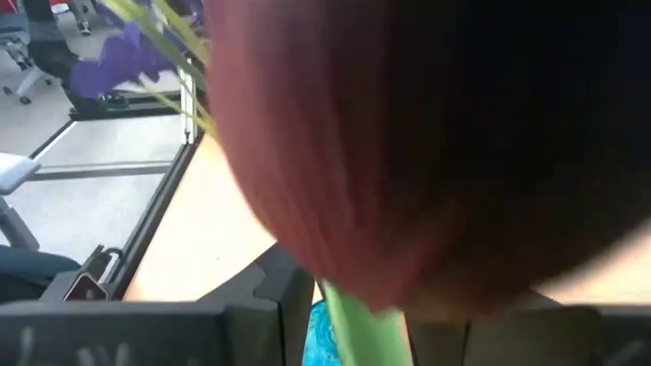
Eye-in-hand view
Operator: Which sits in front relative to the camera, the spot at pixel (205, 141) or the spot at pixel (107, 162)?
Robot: The spot at pixel (205, 141).
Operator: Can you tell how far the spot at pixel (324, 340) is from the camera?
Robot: 21 cm.
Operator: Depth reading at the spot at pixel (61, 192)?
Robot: 176 cm.
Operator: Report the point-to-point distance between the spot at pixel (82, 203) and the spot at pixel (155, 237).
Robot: 163 cm.
